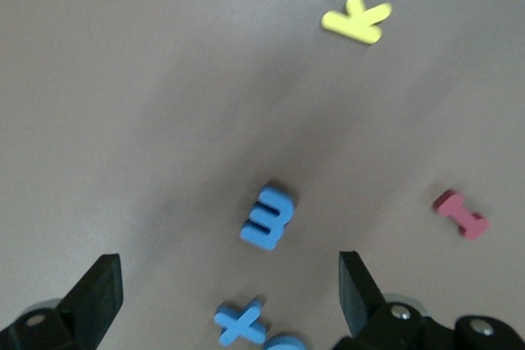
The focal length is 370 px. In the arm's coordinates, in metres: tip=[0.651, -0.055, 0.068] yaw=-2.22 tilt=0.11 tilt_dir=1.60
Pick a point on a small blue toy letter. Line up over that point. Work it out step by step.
Small blue toy letter: pixel (270, 215)
Where the gripper would land: (246, 197)
Gap right in the image ≈ 0.014 m
Gap up in the image ≈ -0.009 m
Image right, in the arm's axes = (cos(yaw), sin(yaw)) = (cos(-2.22), sin(-2.22)) = (-0.605, -0.797)
Image up, in the arm's axes = (-sin(yaw), cos(yaw)) = (0.797, -0.605)
Move = gap right · image right + gap up · image up = 0.014 · (-0.605, -0.797) + (-0.009) · (0.797, -0.605) = (-0.016, -0.006) m
Goal = tip + move = (0.651, -0.055) + (-0.016, -0.006) = (0.635, -0.061) m
Length of the move = √((-0.016)² + (-0.006)²) = 0.017 m
Lined up before the move (within 0.02 m)? 0.017 < 0.02, so yes
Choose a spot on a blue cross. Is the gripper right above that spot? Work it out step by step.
Blue cross: pixel (243, 324)
Where the gripper would land: (246, 197)
Gap right in the image ≈ -0.003 m
Gap up in the image ≈ -0.088 m
Image right, in the arm's axes = (cos(yaw), sin(yaw)) = (cos(-2.22), sin(-2.22)) = (-0.605, -0.797)
Image up, in the arm's axes = (-sin(yaw), cos(yaw)) = (0.797, -0.605)
Move = gap right · image right + gap up · image up = -0.003 · (-0.605, -0.797) + (-0.088) · (0.797, -0.605) = (-0.068, 0.056) m
Goal = tip + move = (0.651, -0.055) + (-0.068, 0.056) = (0.583, 0.001) m
Length of the move = √((-0.068)² + 0.056²) = 0.088 m
Lined up (within 0.02 m)? 0.088 ≥ 0.02, so no
